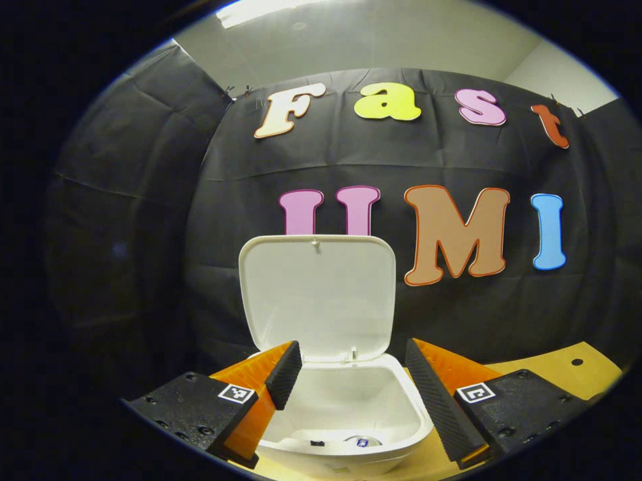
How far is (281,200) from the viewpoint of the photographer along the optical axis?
62.1cm

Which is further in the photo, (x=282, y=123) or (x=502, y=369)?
(x=282, y=123)

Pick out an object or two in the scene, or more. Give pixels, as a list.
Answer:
- white plastic desktop bin (344,415)

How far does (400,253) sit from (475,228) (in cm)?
22.5

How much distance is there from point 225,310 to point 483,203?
921mm

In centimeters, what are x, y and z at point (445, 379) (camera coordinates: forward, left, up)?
(7.0, -5.8, -8.2)

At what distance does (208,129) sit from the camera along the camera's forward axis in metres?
0.69

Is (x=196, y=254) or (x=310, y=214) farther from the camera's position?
(x=196, y=254)

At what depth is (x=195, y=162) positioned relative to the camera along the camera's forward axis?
0.68 metres

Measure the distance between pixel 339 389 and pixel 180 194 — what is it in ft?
2.64

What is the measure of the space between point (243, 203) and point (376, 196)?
1.422ft

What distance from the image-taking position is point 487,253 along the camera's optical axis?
44.4 cm

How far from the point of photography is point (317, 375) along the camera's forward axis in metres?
0.24

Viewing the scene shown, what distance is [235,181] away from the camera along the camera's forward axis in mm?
682

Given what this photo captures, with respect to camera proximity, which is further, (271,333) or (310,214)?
(310,214)

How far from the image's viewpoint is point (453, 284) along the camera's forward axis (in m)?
0.48

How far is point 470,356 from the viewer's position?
0.46 metres

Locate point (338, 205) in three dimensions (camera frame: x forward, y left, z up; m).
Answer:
(0.565, -0.047, 0.108)
